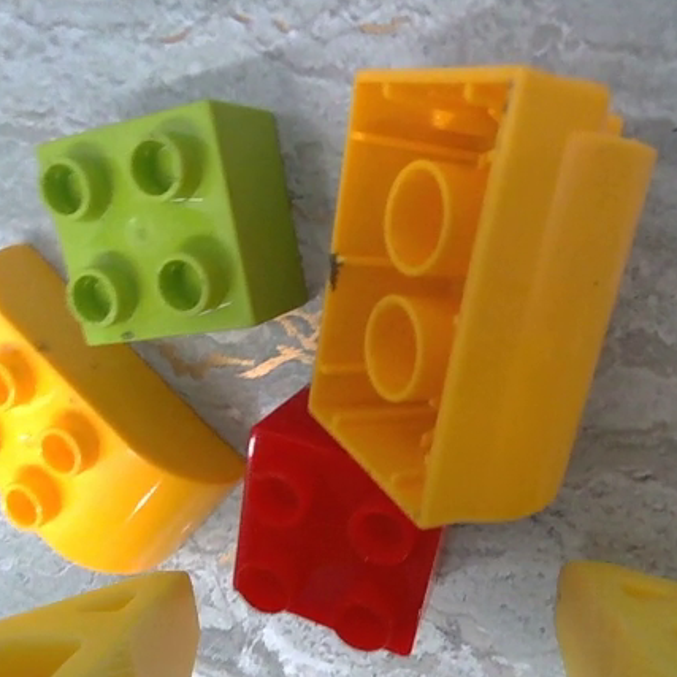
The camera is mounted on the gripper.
1. Check whether the end effector's approach axis comes within 3.6 cm of the small green brick at (176, 218). Write 1 for yes and 0 for no.
0
2. Tell me the end-effector-frame translation to the rounded orange brick at (65, 439).
Left by 5.1 cm; up by 1.7 cm; forward by 1.7 cm
3. What is the full left/right, up/down, forward/back move of the jaws toward the red brick at (335, 543)?
Left by 0.6 cm; up by 0.8 cm; forward by 0.3 cm
4. How far forward must the end effector still travel before its fingertips come level with the small green brick at (176, 218)?
1.9 cm
